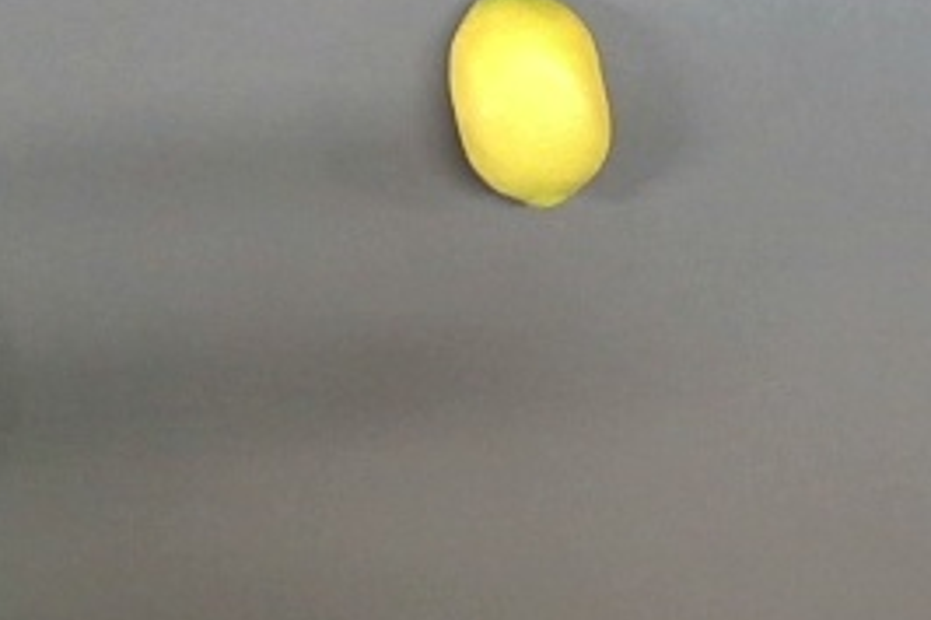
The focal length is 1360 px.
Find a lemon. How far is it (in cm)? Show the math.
Pixel: (530, 96)
Opposite edges: (452, 105), (600, 75)
Span in pixels = √((600 − 452)² + (105 − 75)²) = 151 px
Actual span ≈ 5.8 cm
Distance from the camera = focal length × actual span / span in pixels = 1360 × 5.8 / 151 = 52.2 cm
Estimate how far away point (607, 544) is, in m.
0.61
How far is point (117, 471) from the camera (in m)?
0.60
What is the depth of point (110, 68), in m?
0.57
